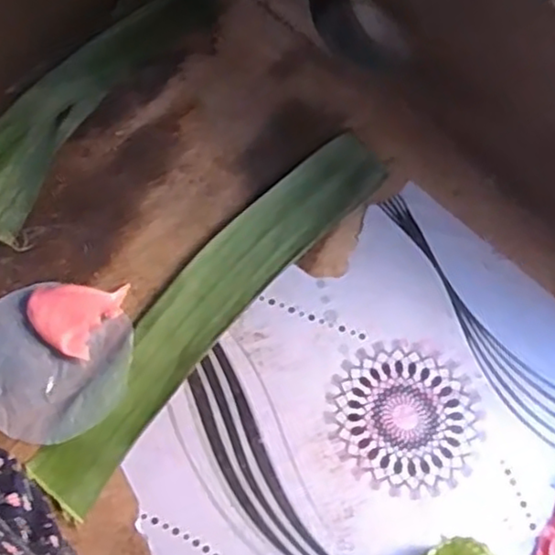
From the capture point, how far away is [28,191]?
63.8 cm

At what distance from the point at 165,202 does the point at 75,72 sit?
160mm

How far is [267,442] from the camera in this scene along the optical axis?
22.51 inches

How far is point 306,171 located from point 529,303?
0.24 meters

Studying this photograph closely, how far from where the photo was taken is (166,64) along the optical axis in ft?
2.31

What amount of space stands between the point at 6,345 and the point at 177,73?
314mm

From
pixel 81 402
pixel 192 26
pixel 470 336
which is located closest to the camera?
pixel 81 402

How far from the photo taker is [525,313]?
0.64 meters

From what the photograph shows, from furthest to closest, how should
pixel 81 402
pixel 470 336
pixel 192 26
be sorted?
pixel 192 26
pixel 470 336
pixel 81 402

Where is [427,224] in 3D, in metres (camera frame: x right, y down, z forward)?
(0.139, -0.048, 0.664)

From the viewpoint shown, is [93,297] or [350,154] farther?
[350,154]

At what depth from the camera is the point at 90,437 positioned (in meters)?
0.55

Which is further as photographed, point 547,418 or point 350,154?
point 350,154

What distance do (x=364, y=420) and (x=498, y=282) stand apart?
18.4cm

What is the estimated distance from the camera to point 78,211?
2.102 feet

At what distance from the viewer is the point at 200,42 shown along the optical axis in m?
0.72

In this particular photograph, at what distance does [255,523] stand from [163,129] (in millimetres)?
378

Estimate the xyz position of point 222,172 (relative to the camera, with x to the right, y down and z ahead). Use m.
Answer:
(-0.053, -0.098, 0.666)

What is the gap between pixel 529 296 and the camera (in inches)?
25.55

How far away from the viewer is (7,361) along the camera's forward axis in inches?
22.83

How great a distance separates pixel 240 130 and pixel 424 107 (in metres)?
0.17

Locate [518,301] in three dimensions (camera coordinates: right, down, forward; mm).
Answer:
(219, 23, 647)

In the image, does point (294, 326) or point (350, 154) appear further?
point (350, 154)
